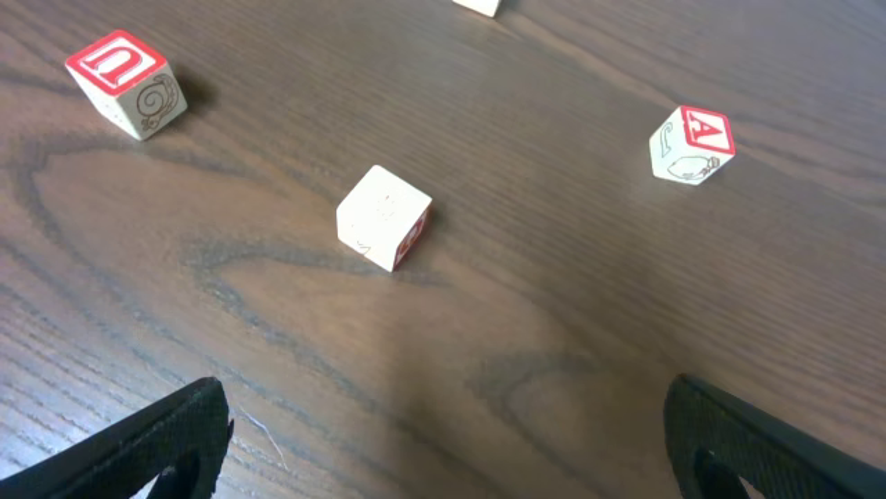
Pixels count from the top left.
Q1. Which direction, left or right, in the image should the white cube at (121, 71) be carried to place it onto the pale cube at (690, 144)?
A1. right

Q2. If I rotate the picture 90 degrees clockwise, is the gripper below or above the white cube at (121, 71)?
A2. below

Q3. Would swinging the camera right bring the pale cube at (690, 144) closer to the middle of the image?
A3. yes

